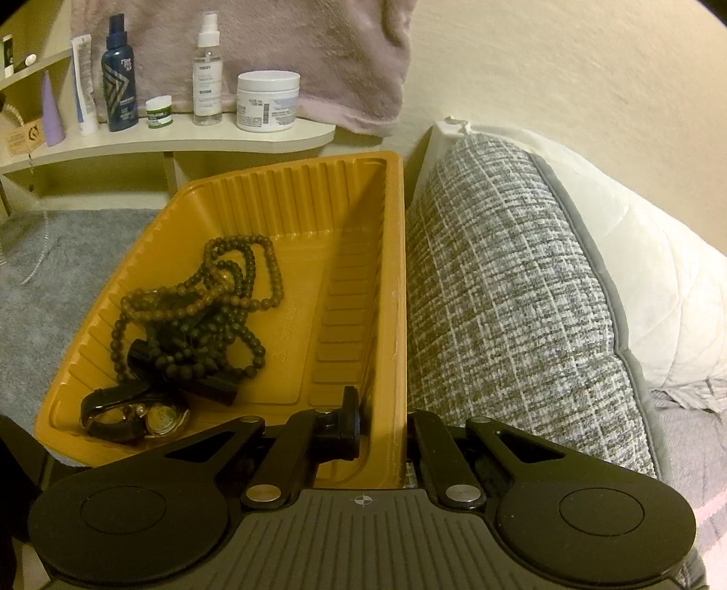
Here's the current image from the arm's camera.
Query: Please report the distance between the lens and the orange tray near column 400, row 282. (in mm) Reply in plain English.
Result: The camera sees the orange tray near column 400, row 282 at a depth of 138 mm.
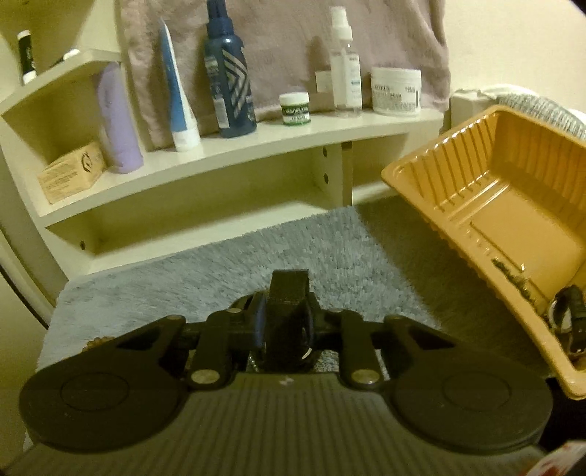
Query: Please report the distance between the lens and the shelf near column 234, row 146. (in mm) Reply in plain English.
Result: The camera sees the shelf near column 234, row 146 at a depth of 238 mm.
